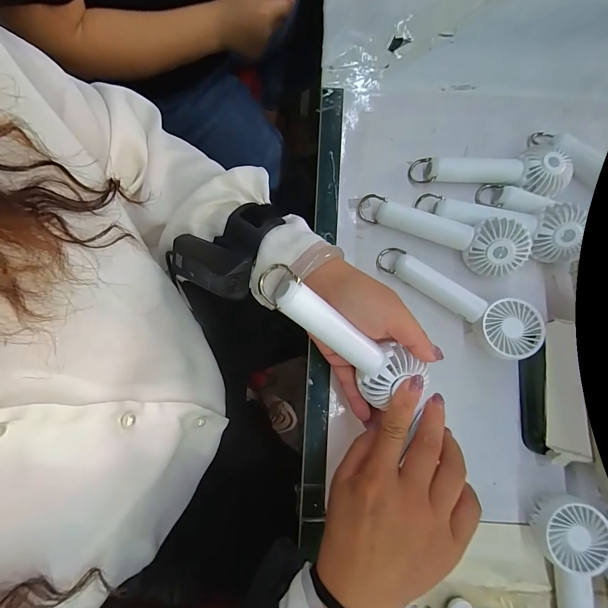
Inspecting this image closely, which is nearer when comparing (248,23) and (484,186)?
(484,186)

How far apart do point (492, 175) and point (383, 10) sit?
24.9 cm

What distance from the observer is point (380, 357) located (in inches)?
9.84

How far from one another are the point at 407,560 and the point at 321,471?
0.376ft

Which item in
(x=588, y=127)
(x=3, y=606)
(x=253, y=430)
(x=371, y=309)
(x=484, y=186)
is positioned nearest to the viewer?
(x=3, y=606)

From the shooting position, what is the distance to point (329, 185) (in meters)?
0.359

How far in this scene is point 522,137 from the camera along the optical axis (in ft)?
1.264

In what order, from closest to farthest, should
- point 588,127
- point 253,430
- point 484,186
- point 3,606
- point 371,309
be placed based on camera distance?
point 3,606
point 371,309
point 484,186
point 588,127
point 253,430

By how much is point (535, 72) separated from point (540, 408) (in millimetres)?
391

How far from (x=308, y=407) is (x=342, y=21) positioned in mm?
457

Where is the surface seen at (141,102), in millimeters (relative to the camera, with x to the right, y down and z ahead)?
(-141, -175, 284)

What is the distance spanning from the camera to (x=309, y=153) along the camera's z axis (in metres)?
1.010

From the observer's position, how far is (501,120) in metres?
0.387

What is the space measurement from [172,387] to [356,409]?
151 millimetres

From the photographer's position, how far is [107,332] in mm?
190

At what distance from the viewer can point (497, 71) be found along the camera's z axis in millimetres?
390

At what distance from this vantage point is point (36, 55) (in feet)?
0.661

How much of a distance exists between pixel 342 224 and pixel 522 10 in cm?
36.6

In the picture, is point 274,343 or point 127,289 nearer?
point 127,289

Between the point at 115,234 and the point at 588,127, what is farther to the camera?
the point at 588,127

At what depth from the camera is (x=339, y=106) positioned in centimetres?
38.0

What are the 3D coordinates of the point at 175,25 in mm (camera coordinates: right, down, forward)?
(-161, -350, 412)

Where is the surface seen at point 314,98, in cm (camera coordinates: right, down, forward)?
(3.1, -57.4, 91.5)
